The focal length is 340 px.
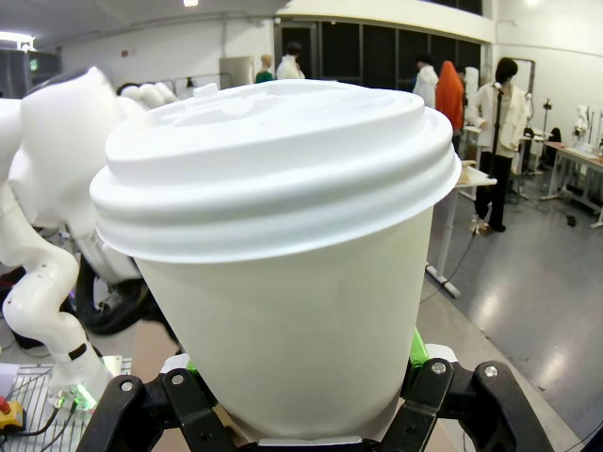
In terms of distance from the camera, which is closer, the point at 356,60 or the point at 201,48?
the point at 201,48

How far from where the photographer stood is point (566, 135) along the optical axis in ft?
13.038

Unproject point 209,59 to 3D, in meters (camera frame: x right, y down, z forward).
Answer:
(-1.525, -2.865, 5.021)

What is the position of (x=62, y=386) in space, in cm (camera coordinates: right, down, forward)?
(-60.8, 38.9, 65.4)

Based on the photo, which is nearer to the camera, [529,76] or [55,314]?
[55,314]

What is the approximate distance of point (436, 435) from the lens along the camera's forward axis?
523 mm

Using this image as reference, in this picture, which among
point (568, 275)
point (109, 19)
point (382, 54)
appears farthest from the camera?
point (382, 54)

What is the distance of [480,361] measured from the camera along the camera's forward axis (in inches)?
66.69

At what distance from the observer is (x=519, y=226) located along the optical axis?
317.6cm

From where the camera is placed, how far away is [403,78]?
577.6 centimetres

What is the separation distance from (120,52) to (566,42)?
7.111 m

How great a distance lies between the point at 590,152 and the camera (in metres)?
3.315

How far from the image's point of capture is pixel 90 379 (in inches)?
26.95

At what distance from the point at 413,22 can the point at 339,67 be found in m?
1.686

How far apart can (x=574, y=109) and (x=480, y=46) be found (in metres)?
2.844

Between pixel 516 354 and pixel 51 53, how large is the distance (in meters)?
7.017

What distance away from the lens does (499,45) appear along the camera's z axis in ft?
16.881

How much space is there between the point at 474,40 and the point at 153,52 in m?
6.064

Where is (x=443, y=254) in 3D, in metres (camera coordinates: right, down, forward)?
(1.023, 0.156, 2.337)

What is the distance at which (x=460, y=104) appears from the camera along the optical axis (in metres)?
3.773

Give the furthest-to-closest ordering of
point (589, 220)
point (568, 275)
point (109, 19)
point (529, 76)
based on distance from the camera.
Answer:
1. point (529, 76)
2. point (109, 19)
3. point (589, 220)
4. point (568, 275)

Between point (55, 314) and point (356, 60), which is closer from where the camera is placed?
point (55, 314)

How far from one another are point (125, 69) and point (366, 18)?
4.121 m
